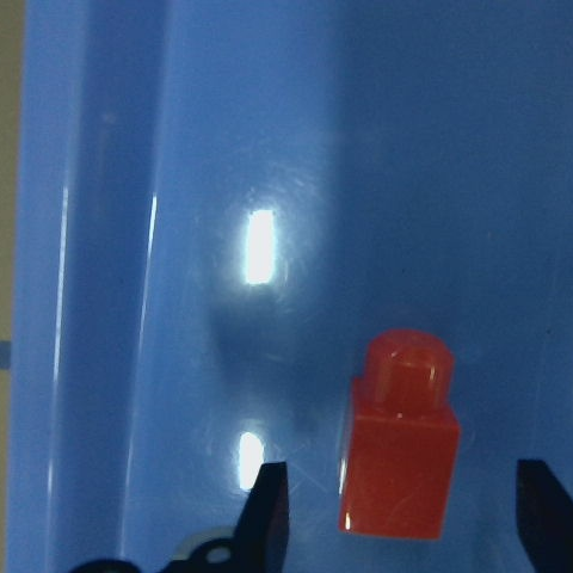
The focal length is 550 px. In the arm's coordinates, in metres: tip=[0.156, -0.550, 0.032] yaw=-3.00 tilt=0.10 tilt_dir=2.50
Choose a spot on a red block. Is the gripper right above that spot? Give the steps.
Red block: at (400, 460)
Going straight down, the gripper lands at: (397, 474)
Gap right in the picture: about 0.001 m
Gap up in the picture: about 0.005 m
Picture right, in the arm's axes = (cos(yaw), sin(yaw)) = (cos(-3.00), sin(-3.00)) = (-0.990, -0.141)
Picture up, in the arm's axes = (-sin(yaw), cos(yaw)) = (0.141, -0.990)
Move = gap right * picture right + gap up * picture up = 0.001 * (-0.990, -0.141) + 0.005 * (0.141, -0.990) = (0.000, -0.005) m
New position = tip + move = (0.156, -0.550) + (0.000, -0.005) = (0.156, -0.555) m
Length of the move = sqrt(0.000^2 + (-0.005)^2) = 0.005 m
Lined up (within 0.02 m)? 0.005 < 0.02, so yes
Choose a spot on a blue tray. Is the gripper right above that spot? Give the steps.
Blue tray: at (511, 180)
Going straight down, the gripper lands at: (397, 474)
Gap right in the picture: about 0.042 m
Gap up in the picture: about 0.087 m
Picture right, in the arm's axes = (cos(yaw), sin(yaw)) = (cos(-3.00), sin(-3.00)) = (-0.990, -0.141)
Picture up, in the arm's axes = (-sin(yaw), cos(yaw)) = (0.141, -0.990)
Move = gap right * picture right + gap up * picture up = 0.042 * (-0.990, -0.141) + 0.087 * (0.141, -0.990) = (-0.029, -0.092) m
New position = tip + move = (0.156, -0.550) + (-0.029, -0.092) = (0.127, -0.642) m
Length of the move = sqrt((-0.029)^2 + (-0.092)^2) = 0.096 m
Lined up (within 0.02 m)? 0.096 >= 0.02, so no
